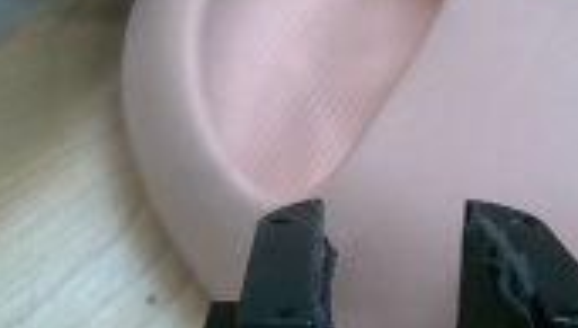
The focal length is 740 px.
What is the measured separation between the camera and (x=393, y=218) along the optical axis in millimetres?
138

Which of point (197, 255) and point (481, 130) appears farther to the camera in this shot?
point (197, 255)

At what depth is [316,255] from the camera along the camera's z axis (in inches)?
3.57

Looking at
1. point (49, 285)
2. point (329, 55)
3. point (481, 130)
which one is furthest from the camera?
point (329, 55)

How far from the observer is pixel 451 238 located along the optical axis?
0.442 ft

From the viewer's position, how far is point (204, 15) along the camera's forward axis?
0.158 meters

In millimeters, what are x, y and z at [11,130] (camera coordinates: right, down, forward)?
(-63, -7, 173)

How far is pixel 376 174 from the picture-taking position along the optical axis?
0.140 meters

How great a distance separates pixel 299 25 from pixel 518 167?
7.1cm

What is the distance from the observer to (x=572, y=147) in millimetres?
130

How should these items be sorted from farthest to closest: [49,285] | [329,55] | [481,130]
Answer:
[329,55] > [49,285] > [481,130]

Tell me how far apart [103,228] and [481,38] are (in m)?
0.091

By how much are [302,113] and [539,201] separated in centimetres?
6.3

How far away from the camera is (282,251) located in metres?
0.092

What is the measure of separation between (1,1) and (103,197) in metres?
0.051

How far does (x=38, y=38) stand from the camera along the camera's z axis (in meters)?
0.186

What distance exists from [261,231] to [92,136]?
0.298ft

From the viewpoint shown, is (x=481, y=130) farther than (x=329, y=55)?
No

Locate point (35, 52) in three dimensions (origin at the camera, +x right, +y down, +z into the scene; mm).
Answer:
(-61, -26, 184)

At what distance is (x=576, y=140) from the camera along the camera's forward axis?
0.130m

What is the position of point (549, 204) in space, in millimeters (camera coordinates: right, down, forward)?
(47, 7, 130)

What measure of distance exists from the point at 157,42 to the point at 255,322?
0.093m
